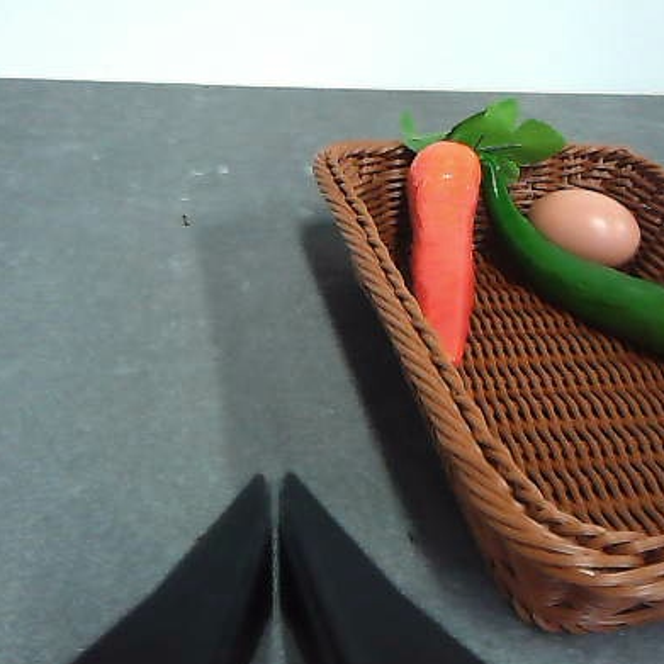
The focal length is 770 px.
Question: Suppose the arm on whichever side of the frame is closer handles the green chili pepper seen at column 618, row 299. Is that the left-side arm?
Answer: no

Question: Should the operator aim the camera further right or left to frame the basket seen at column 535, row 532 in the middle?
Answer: right

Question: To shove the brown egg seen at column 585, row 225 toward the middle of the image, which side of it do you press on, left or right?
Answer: right

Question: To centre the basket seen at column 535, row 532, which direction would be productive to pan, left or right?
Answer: right

